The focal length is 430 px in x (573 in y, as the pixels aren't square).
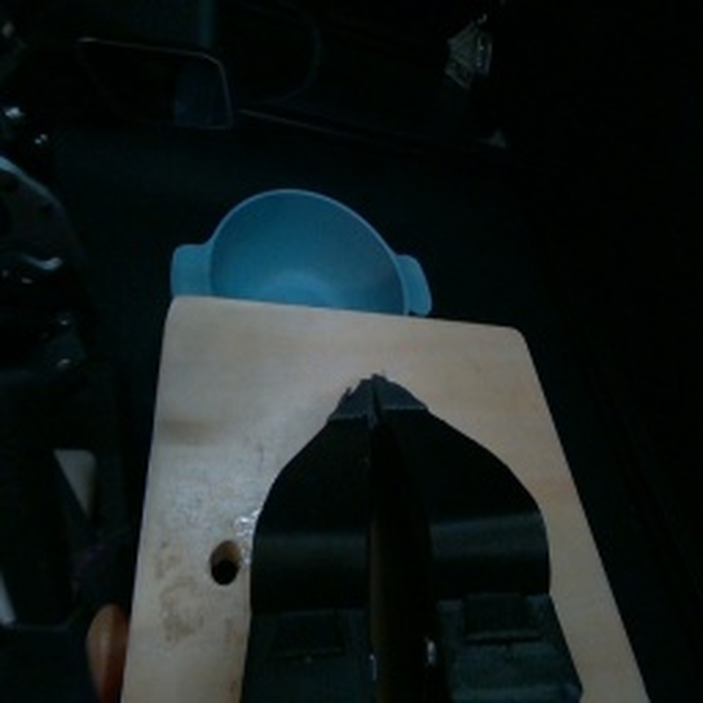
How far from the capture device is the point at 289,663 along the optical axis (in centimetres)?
6.7

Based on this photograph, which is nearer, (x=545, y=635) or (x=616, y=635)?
(x=545, y=635)

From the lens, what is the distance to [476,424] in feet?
0.56

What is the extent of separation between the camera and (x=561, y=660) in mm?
65

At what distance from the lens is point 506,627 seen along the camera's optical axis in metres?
0.07

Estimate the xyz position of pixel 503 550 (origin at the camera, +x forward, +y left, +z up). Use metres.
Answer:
(0.071, -0.026, -0.025)

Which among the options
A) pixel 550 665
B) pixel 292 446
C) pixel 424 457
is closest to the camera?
pixel 550 665

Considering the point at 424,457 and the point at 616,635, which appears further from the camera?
the point at 616,635

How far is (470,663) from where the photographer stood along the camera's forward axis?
66 mm

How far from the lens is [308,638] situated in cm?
6.9

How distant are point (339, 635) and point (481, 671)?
0.074ft

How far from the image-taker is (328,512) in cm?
7.7

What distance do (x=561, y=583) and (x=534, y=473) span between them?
31mm

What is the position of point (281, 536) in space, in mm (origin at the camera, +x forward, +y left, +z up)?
(73, 12, -24)

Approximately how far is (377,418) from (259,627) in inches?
2.34

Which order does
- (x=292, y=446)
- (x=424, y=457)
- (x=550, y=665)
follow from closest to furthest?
(x=550, y=665), (x=424, y=457), (x=292, y=446)

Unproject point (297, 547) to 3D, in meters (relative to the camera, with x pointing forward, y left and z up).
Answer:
(0.072, 0.009, -0.025)

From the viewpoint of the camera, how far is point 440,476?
85 mm

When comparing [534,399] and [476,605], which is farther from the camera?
[534,399]

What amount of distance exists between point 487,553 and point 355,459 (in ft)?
0.10

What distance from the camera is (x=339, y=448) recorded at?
0.317 ft
